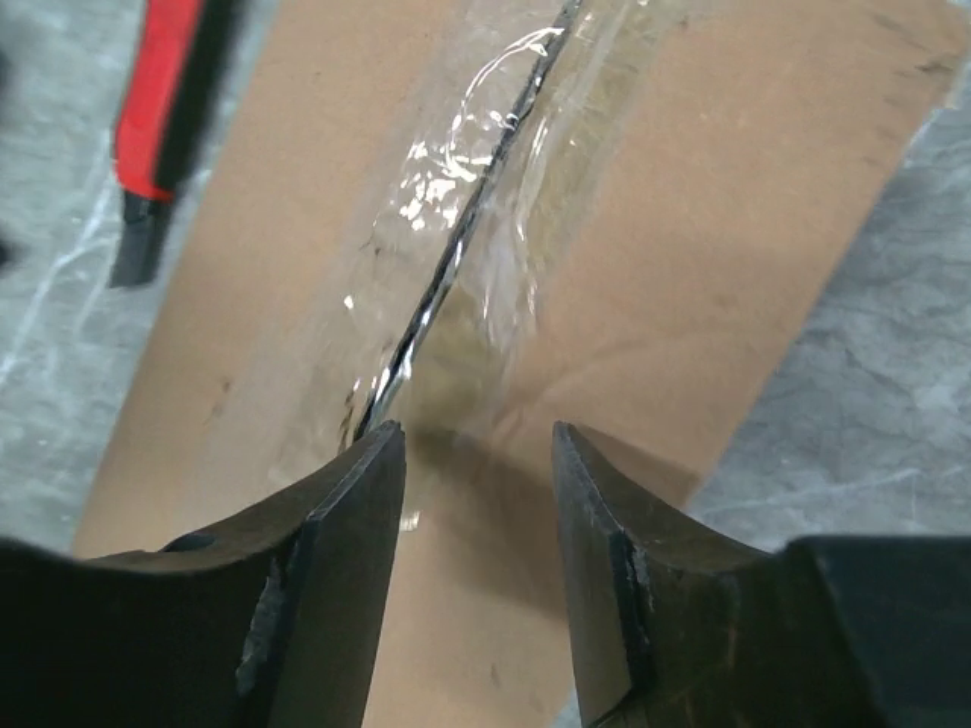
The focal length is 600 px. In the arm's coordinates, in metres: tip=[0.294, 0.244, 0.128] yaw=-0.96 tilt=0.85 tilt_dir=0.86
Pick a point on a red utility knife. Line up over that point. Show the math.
Red utility knife: at (187, 34)
Going straight down, the gripper lands at: (484, 429)
Gap right in the image ≈ -0.164 m
Gap up in the image ≈ 0.158 m
Image right, in the arm's axes = (cos(yaw), sin(yaw)) = (cos(-0.96), sin(-0.96)) = (0.574, -0.819)
Image up, in the arm's axes = (-sin(yaw), cos(yaw)) = (0.819, 0.574)
Move = gap right * image right + gap up * image up = -0.164 * (0.574, -0.819) + 0.158 * (0.819, 0.574) = (0.035, 0.225) m
New position = tip + move = (0.294, 0.244) + (0.035, 0.225) = (0.329, 0.469) m
Distance to move = sqrt(0.035^2 + 0.225^2) = 0.228 m
Lined up before the move (within 0.02 m)? 0.228 >= 0.02, so no
